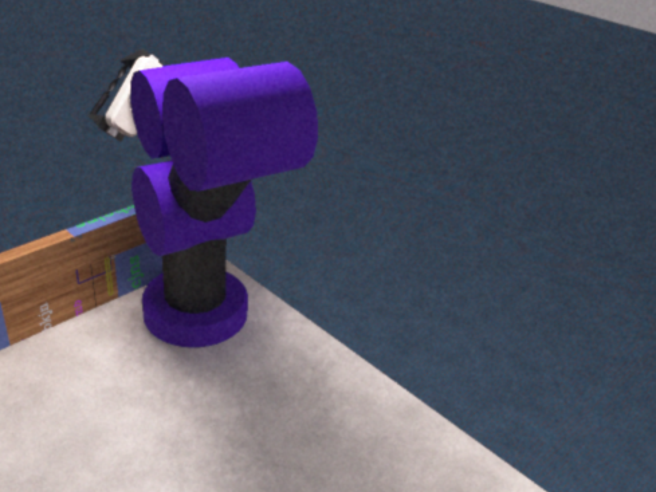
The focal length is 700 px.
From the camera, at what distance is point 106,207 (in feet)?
7.463

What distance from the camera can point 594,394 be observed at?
1758 millimetres

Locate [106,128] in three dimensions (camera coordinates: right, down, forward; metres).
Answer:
(-0.304, -0.162, 0.949)

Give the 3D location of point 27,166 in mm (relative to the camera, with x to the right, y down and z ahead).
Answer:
(-1075, -283, 2450)

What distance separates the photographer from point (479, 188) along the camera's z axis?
260.5 centimetres

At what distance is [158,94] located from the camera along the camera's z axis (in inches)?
30.66

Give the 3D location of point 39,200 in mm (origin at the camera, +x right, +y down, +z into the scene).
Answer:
(-956, -152, 2273)

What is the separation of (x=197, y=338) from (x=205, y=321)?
0.024 meters

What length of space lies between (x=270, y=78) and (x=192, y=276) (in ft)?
0.973

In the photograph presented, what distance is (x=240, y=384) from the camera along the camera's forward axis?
2.718 feet

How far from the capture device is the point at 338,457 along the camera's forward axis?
0.752m

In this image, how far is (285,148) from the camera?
0.649 meters

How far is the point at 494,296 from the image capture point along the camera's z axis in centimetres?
205.7

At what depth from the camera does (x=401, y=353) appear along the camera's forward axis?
1.817m
